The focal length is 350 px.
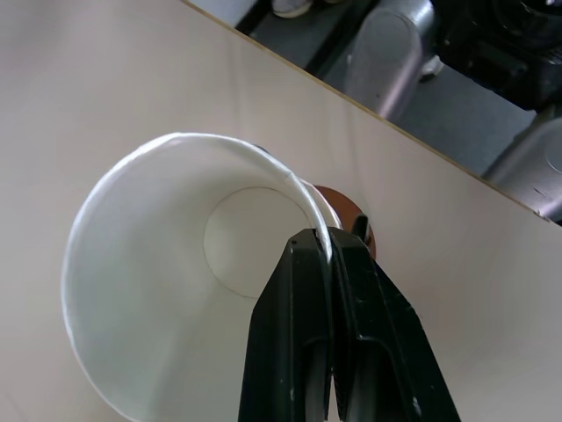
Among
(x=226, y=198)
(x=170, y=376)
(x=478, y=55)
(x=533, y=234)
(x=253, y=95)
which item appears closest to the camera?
(x=170, y=376)

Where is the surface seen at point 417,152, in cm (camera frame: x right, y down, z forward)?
(10.6, -4.7, 27.0)

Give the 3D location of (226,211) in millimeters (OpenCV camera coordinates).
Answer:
(-24, -1, 154)

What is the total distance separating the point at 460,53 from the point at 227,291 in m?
0.395

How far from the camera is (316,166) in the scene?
0.285 meters

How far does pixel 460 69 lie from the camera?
41.3 cm

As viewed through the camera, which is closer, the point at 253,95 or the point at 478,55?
the point at 253,95

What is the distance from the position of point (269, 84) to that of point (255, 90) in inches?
0.49

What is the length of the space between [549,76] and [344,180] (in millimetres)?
253

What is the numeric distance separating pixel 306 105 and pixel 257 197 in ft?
0.556

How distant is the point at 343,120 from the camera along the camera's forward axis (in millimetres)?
285

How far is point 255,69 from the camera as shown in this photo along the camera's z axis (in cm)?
30.8

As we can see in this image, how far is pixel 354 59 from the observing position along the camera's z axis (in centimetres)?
48.1

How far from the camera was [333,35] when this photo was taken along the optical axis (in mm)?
968

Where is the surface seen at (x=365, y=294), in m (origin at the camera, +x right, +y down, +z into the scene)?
(0.016, 0.015, 0.065)

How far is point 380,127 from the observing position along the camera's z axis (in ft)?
0.912

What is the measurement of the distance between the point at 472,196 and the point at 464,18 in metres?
0.219

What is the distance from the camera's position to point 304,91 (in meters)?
0.296

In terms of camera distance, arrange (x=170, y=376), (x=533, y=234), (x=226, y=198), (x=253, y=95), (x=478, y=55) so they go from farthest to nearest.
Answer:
(x=478, y=55)
(x=253, y=95)
(x=533, y=234)
(x=226, y=198)
(x=170, y=376)

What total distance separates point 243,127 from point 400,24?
0.801 feet

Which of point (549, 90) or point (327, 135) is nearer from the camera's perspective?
point (327, 135)

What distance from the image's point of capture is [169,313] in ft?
0.416

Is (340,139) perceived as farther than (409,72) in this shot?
No
